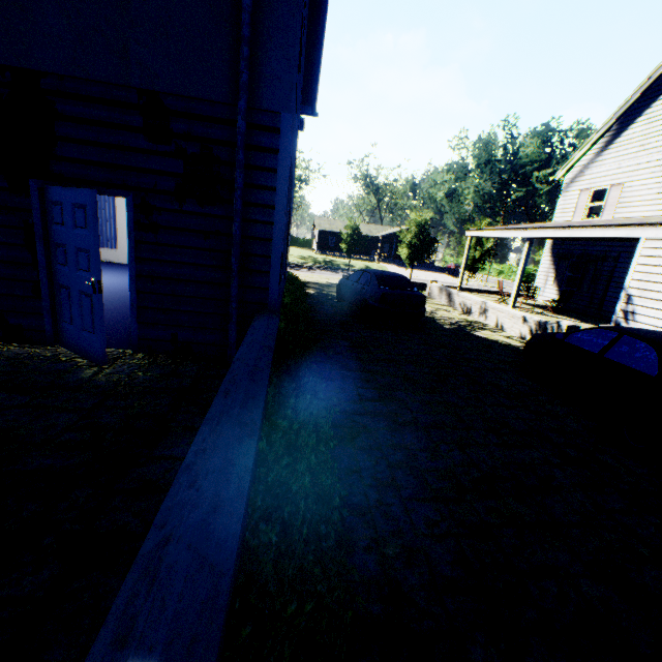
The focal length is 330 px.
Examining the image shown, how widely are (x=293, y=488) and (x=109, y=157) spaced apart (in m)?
4.64

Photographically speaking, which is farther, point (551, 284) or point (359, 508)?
point (551, 284)

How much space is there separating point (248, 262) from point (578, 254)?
18923mm

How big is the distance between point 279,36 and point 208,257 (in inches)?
114

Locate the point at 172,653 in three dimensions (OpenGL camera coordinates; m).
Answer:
(-0.44, -0.89, -0.92)

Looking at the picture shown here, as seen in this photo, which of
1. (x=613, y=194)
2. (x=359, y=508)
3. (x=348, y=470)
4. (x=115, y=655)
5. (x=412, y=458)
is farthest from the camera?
(x=613, y=194)

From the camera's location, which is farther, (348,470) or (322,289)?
(322,289)

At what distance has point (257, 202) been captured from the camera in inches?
181

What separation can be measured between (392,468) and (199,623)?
3.18 m

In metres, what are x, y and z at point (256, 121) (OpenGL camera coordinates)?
(-0.98, 2.74, -4.33)

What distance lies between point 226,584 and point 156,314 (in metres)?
4.46

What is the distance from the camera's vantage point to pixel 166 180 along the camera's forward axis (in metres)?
4.41

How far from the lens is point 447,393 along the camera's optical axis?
618 centimetres

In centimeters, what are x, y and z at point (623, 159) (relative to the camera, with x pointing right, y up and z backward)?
(1346, 788, -1524)

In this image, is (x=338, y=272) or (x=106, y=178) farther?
(x=338, y=272)

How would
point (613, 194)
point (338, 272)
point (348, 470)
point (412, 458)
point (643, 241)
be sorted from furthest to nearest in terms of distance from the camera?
point (338, 272) > point (613, 194) > point (643, 241) > point (412, 458) > point (348, 470)

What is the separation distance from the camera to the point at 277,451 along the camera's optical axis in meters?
2.94

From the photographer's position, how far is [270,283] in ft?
16.1

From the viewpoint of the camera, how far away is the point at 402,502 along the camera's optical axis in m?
3.39

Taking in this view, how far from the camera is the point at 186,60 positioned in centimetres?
407

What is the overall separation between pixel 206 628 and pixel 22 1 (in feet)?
20.5

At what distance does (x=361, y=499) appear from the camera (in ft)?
11.0

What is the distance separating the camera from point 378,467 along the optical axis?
3.88m
